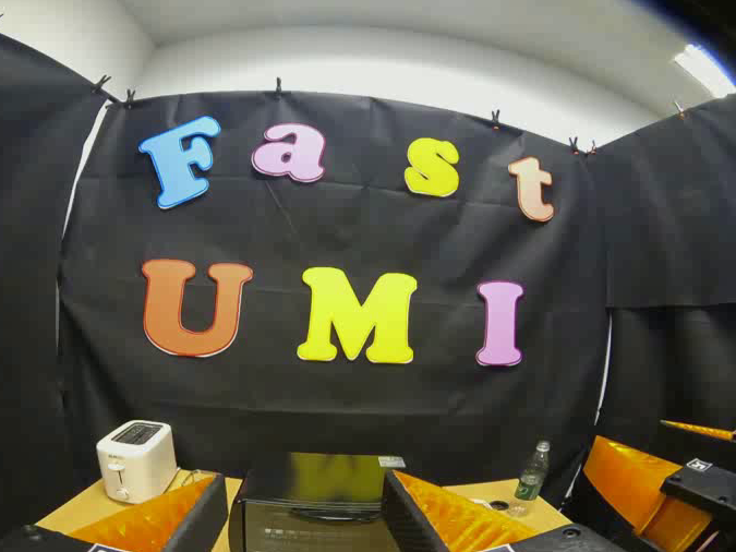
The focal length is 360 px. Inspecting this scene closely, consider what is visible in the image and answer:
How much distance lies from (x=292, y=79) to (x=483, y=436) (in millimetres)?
1443

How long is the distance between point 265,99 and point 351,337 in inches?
34.87

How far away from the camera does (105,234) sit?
74.8cm

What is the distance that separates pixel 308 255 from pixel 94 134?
0.832 m

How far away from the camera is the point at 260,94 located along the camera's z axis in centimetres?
96.0

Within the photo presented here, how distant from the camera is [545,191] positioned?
103.7 centimetres

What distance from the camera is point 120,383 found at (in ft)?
2.245

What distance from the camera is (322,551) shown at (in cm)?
33.6

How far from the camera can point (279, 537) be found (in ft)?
1.083

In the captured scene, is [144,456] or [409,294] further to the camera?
[409,294]

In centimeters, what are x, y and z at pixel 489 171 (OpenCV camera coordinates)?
(40.1, -39.6, 105.6)

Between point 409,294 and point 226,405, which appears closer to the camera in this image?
point 226,405

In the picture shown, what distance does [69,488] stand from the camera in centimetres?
50.6

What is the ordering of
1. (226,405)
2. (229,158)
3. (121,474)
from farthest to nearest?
(229,158) → (226,405) → (121,474)

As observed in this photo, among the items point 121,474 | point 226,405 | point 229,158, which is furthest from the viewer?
point 229,158

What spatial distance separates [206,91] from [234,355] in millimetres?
1012

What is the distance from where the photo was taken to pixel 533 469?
0.538 meters

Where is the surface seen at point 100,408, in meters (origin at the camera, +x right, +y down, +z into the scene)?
(-0.706, 0.377, 0.660)

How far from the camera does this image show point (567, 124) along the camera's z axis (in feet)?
3.651

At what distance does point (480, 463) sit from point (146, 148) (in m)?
1.465

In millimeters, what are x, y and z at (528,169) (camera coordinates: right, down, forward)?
(546, -422, 1046)

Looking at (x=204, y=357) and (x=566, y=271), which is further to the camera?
(x=566, y=271)

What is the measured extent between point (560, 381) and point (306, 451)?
0.784 meters
